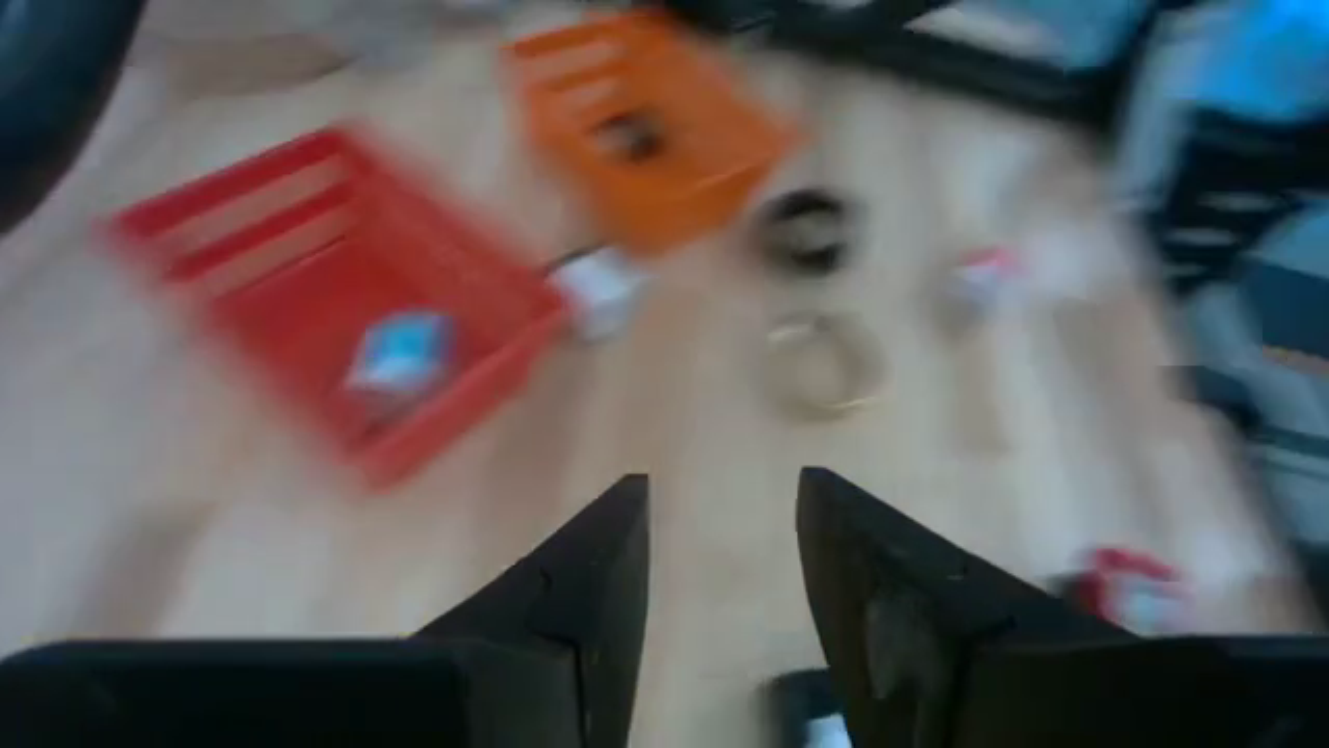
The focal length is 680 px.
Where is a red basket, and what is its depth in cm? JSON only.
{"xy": [306, 239], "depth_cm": 32.8}
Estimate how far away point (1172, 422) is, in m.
0.389
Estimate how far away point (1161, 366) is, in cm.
41.6
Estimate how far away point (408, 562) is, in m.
0.260
